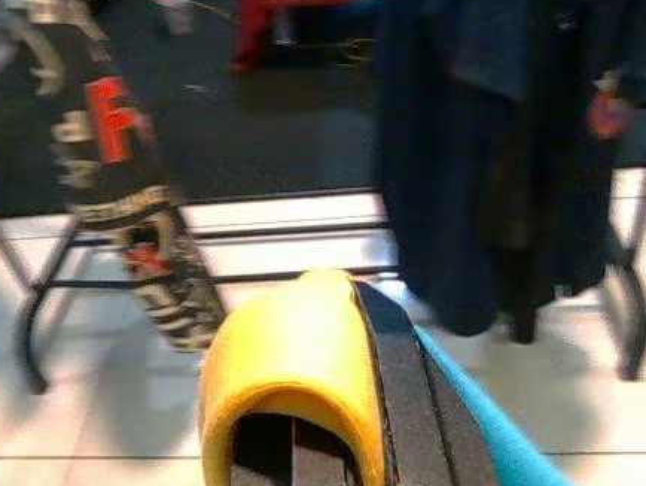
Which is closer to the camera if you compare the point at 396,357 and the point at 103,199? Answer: the point at 396,357
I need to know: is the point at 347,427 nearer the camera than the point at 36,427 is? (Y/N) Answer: Y
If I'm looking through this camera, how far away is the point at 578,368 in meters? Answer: 0.951 m
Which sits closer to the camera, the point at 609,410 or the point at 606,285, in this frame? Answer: the point at 609,410
